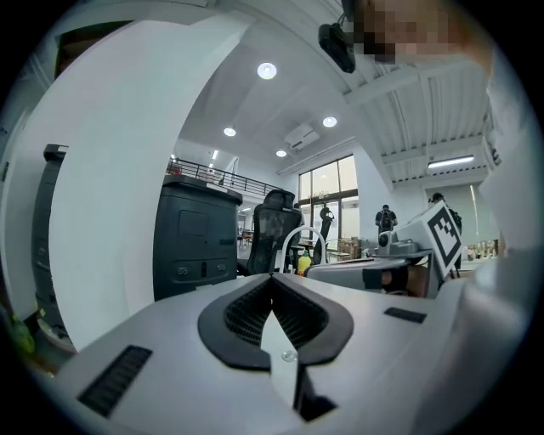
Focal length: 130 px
Q1. For this image, determine the depth of the spot at pixel (178, 231).
A1. around 1.8ft

Q2. For this image, determine the depth of the spot at pixel (337, 206).
A2. around 16.9ft

Q3. For this image, determine the depth of the dark cabinet at pixel (196, 247).
A3. around 2.0ft

Q4. For this image, determine the depth of the spot at pixel (246, 113).
A4. around 13.1ft

Q5. For this image, determine the depth of the spot at pixel (205, 177).
A5. around 17.8ft

Q6. For this image, determine the depth of the spot at pixel (247, 223).
A6. around 20.3ft

Q7. Length of the straight line joining the dark cabinet at pixel (196, 247) and the spot at pixel (337, 206)?
A7. around 18.4ft

Q8. Taking the spot at pixel (331, 110) as the closer one, how much farther is the spot at pixel (353, 211)?
A8. around 4.0ft

